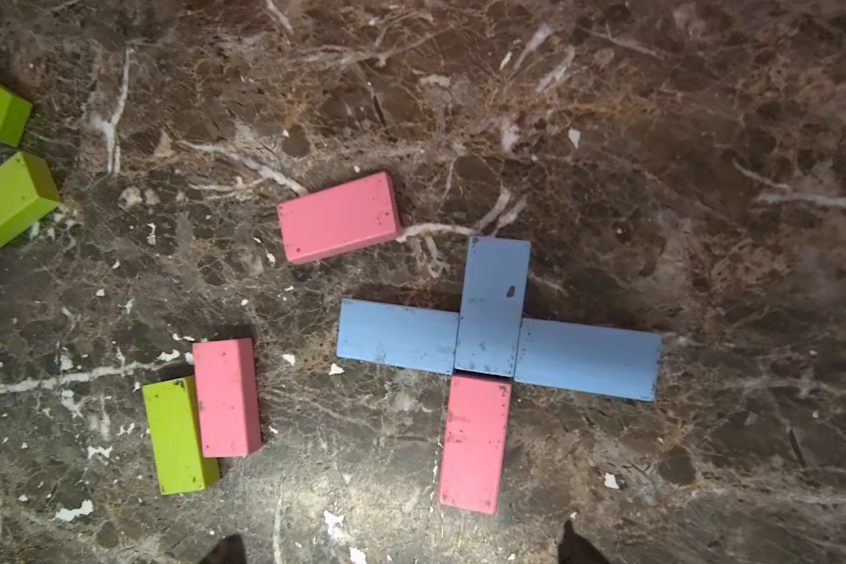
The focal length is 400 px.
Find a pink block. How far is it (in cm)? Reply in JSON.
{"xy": [343, 219], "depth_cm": 20.0}
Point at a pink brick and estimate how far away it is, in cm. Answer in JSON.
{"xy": [222, 360], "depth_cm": 21.6}
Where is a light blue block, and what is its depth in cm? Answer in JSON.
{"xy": [585, 358], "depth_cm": 18.0}
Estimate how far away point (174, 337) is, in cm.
23.8
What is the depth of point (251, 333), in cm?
22.8
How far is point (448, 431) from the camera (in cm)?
19.3
